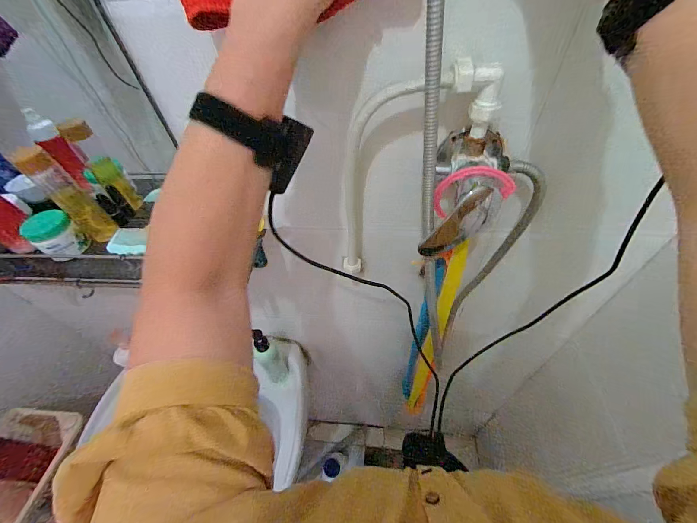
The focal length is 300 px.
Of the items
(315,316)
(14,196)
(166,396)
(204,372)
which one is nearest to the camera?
(166,396)

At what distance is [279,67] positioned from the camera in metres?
0.218

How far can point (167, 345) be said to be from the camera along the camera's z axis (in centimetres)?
20.9

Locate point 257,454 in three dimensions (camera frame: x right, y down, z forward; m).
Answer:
(-0.059, 0.124, 0.194)

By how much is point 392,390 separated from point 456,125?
0.754 metres

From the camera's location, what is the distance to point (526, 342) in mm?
743

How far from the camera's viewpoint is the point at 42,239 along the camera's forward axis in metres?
0.455

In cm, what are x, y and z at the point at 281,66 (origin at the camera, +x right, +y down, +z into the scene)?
(-4.8, -14.0, 21.9)

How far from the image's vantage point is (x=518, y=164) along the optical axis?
0.351 meters

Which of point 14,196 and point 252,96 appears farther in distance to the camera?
point 14,196

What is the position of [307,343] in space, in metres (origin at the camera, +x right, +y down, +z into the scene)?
(-0.109, 0.219, 0.813)

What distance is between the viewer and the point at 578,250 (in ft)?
1.575

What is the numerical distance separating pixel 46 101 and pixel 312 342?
1001 mm

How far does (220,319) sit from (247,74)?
0.180 m

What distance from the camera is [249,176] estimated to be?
23.3 centimetres

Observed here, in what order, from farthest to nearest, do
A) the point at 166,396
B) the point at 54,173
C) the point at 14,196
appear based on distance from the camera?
the point at 14,196 > the point at 54,173 > the point at 166,396

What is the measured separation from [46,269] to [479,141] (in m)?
0.868

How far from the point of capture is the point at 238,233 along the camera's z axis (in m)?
0.238

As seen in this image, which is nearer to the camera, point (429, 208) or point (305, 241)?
point (429, 208)

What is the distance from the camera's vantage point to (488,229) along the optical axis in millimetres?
476

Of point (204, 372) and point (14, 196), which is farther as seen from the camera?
point (14, 196)

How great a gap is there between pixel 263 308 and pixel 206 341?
49.3 cm

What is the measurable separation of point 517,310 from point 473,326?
3.63 inches
